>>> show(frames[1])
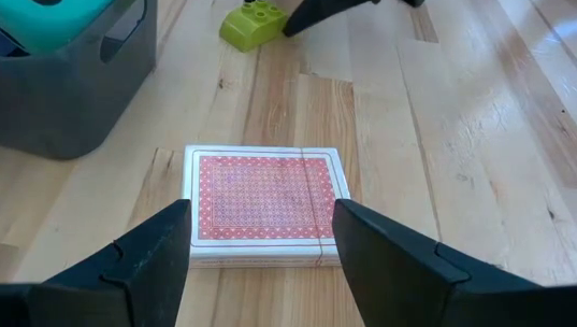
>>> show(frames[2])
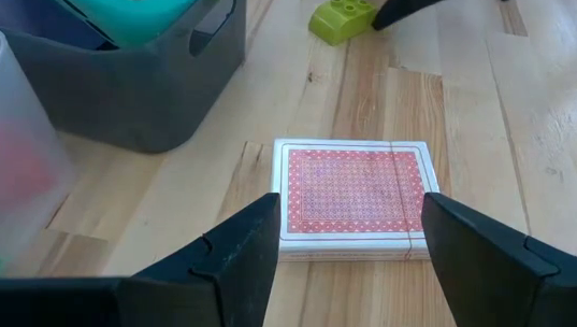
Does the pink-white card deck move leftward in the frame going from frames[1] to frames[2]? No.
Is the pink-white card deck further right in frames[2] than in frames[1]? Yes.
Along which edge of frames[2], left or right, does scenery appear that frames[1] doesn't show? Left.
